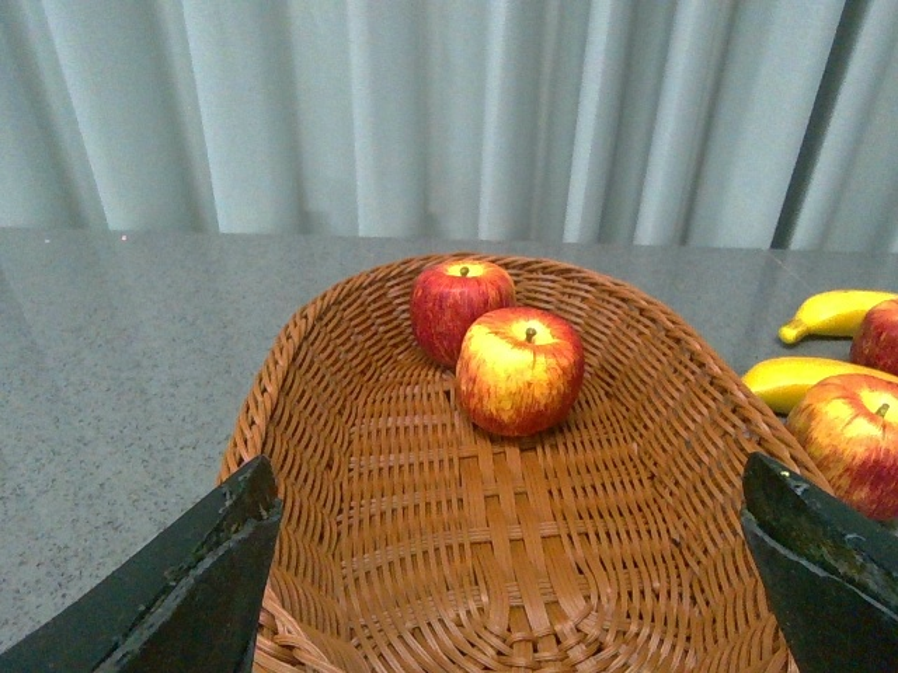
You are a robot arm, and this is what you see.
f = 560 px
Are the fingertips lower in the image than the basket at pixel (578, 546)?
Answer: No.
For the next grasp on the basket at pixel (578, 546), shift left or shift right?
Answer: Hmm, right.
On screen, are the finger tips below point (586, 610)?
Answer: No.
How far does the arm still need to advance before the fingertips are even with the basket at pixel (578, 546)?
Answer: 3.8in from the fingertips.
